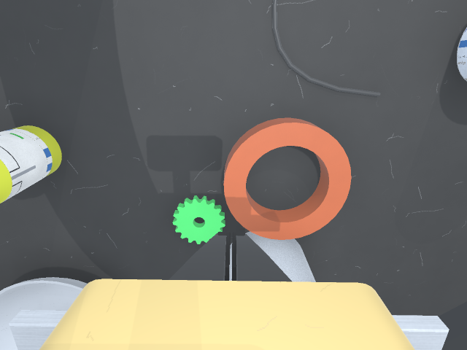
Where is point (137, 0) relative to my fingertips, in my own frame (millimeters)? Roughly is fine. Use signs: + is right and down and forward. (-74, -136, 122)
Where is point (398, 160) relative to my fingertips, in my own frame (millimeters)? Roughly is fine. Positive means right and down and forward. (163, -4, 132)
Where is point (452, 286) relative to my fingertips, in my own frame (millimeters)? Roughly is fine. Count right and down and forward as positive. (265, 157, 140)
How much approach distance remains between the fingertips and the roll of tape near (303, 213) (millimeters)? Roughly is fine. 114
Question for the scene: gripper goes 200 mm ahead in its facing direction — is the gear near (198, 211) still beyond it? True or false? False
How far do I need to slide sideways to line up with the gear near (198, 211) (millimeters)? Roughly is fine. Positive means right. -34
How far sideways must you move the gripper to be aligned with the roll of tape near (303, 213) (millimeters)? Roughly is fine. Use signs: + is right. 70
